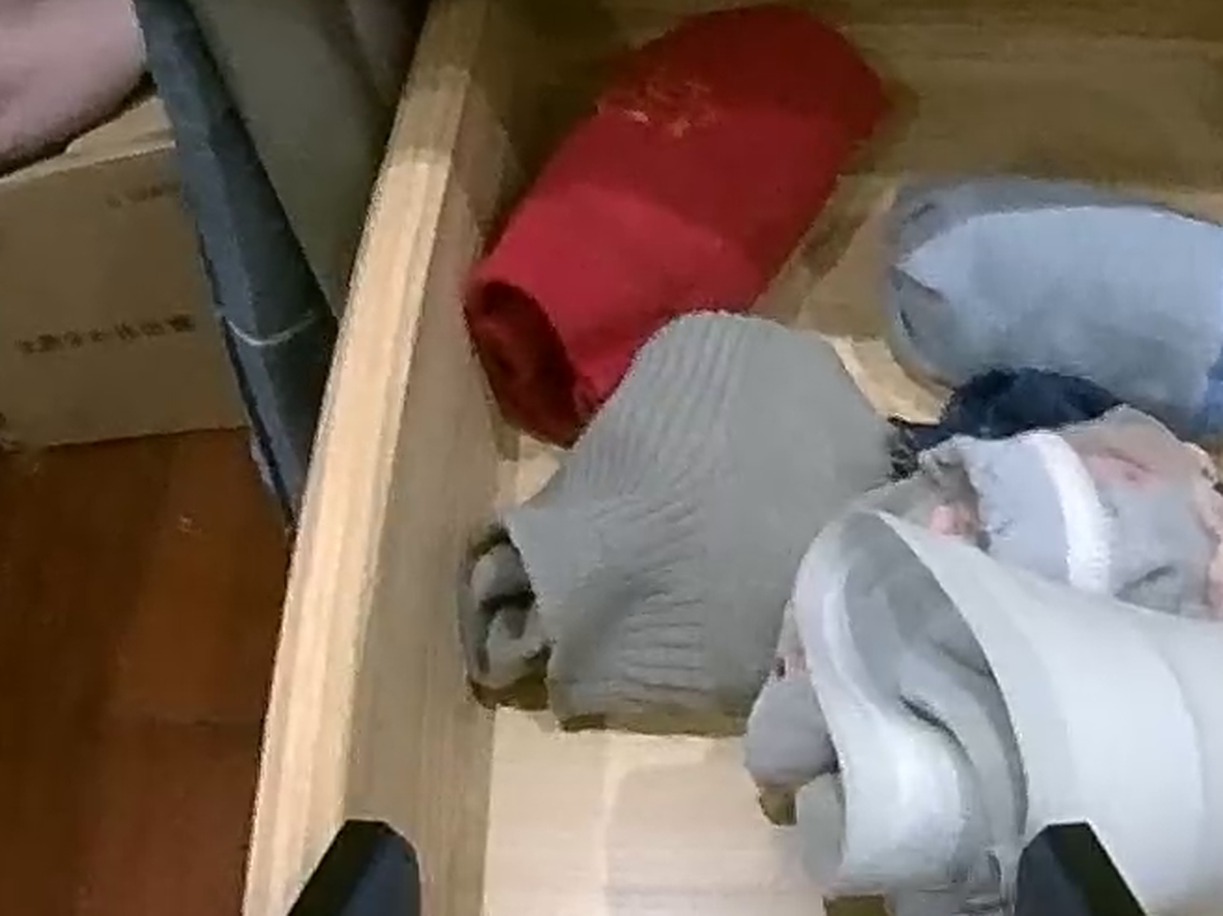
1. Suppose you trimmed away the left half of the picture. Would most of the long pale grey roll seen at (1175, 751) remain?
yes
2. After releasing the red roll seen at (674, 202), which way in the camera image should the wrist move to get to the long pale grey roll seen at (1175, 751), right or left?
right
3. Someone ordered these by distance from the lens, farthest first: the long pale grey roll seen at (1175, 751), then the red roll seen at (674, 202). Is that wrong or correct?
wrong
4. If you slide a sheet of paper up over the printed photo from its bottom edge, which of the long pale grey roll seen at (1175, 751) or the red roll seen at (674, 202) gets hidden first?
the long pale grey roll
